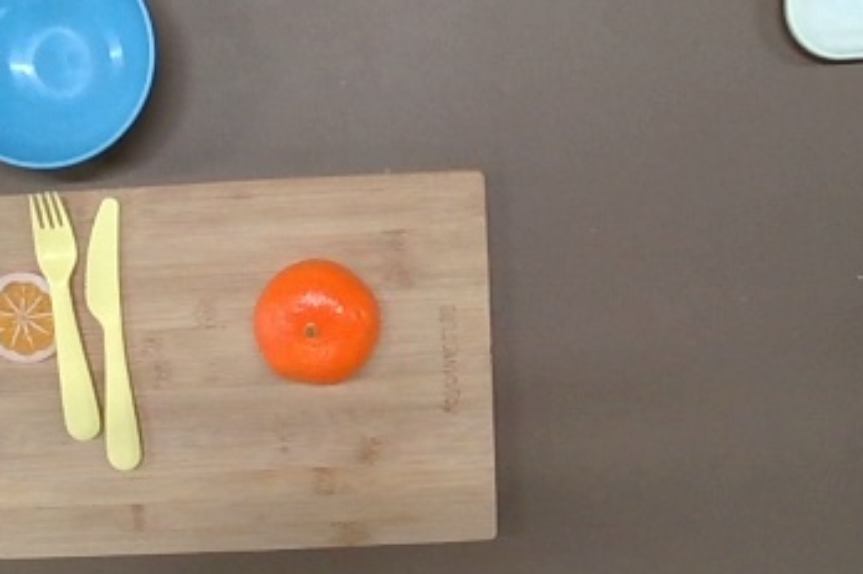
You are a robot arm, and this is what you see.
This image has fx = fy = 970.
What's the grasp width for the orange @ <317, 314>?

Roughly 7.3cm.

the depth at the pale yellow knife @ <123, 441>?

Roughly 61.4cm.

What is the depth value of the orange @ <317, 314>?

Roughly 55.3cm.

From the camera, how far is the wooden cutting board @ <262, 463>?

Roughly 61.7cm.

